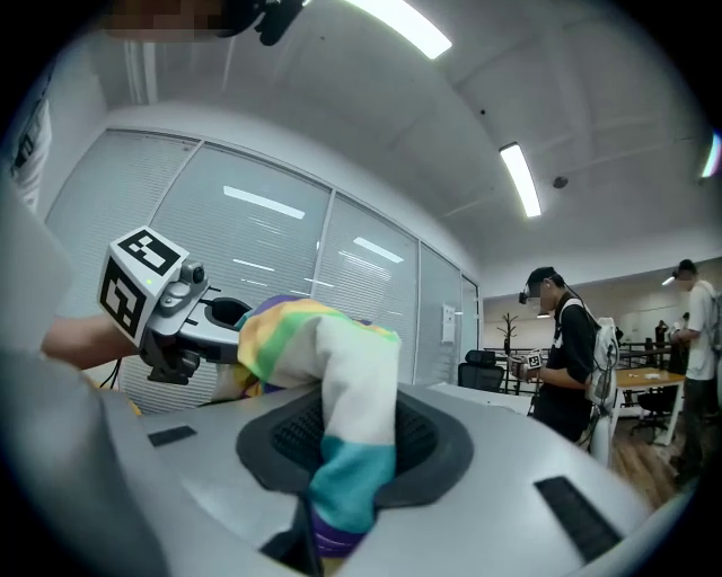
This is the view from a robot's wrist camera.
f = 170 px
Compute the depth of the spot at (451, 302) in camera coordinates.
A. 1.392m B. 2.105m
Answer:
B
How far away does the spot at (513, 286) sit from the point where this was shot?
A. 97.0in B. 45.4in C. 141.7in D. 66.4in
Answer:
A
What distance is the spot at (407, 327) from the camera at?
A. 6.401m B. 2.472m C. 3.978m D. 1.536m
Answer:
D
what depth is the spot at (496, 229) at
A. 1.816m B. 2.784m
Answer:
B
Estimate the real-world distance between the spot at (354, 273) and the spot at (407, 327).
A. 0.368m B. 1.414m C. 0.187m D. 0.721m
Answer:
D
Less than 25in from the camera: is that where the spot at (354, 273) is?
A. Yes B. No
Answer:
B
